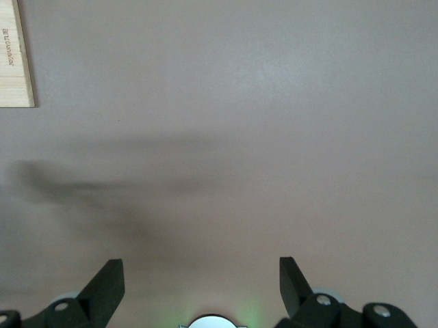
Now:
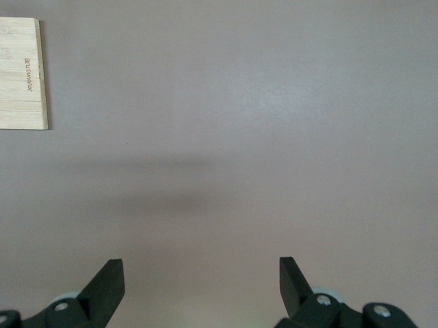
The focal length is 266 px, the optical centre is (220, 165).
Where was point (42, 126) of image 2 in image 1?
[27, 104]
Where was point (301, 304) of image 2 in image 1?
on the gripper
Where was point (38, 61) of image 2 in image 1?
[17, 32]
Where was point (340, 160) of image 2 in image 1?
[342, 134]
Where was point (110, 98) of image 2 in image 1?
[98, 72]
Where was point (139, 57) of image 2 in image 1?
[127, 26]
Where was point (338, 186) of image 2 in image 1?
[339, 161]
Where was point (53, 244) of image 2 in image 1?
[49, 225]
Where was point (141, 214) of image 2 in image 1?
[136, 194]
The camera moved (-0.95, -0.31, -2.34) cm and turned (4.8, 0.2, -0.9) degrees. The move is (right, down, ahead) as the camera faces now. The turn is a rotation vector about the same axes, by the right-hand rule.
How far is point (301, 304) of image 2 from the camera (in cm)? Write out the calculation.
Same point in image 1: it moves with the camera, so can't triangulate
Depth ≈ 11.5 cm
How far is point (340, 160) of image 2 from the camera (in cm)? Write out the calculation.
Same point in image 1: (342, 134)
Lens distortion: small
With the camera's turn undone = (342, 134) rotated by (-4.8, -0.2, 0.9) degrees = (340, 158)
Shift in y = 158 - 160 = -2 px, too small to triangulate
Depth ≈ 61.3 cm
